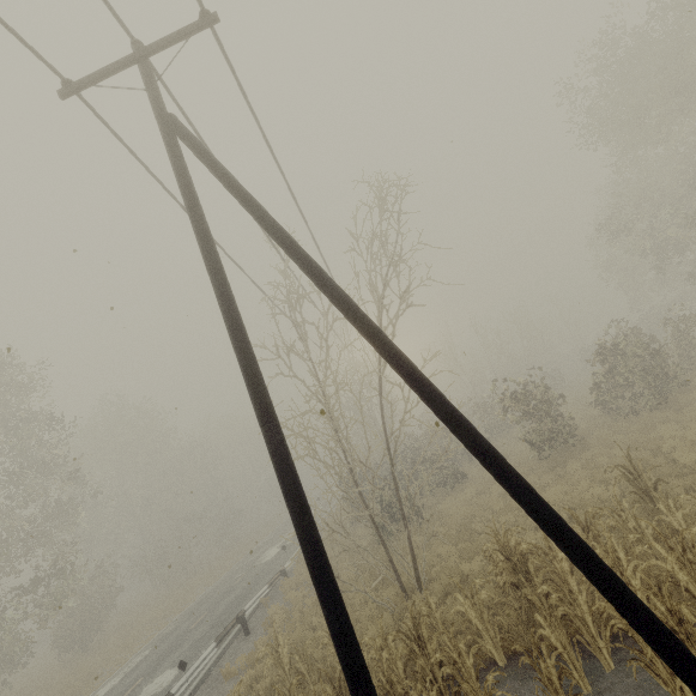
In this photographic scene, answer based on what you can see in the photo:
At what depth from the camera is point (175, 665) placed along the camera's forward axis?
14796mm

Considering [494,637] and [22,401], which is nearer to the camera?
[494,637]

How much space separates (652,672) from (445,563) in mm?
7400

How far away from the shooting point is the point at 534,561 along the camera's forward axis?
7310mm

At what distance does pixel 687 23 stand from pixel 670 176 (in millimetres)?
8186

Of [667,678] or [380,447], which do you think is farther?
[380,447]

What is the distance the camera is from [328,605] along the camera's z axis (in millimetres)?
4464

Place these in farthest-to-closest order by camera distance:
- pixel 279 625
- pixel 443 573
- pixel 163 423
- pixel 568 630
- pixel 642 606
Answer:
pixel 163 423 > pixel 279 625 > pixel 443 573 > pixel 568 630 > pixel 642 606

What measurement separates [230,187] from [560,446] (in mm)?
16828

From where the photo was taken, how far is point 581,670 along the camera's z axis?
6.25m

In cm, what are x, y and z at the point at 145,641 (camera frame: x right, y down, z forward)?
(-1100, 1589, 2141)

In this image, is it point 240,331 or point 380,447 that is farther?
point 380,447

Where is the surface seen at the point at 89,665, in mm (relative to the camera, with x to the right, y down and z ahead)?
(-14226, 17393, 21706)

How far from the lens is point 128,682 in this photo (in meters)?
15.5

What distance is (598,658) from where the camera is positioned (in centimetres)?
636

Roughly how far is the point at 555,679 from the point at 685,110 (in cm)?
2514

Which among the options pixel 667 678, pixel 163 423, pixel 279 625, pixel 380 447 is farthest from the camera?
pixel 163 423

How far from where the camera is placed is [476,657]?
8.09m

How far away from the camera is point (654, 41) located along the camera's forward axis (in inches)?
679

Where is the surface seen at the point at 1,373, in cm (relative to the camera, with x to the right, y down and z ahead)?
(-1851, 131, 2051)
